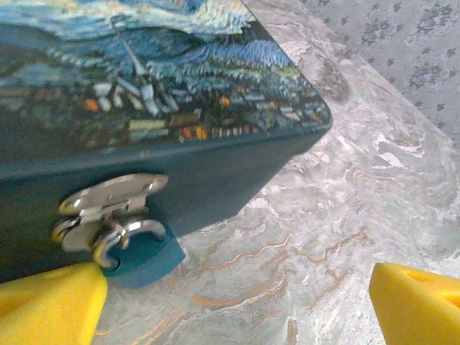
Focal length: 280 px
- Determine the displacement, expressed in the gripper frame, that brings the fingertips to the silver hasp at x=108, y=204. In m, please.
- 0.030 m left, then 0.037 m up, then 0.014 m back
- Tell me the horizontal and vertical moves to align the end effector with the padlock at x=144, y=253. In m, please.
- 0.029 m left, then 0.011 m up
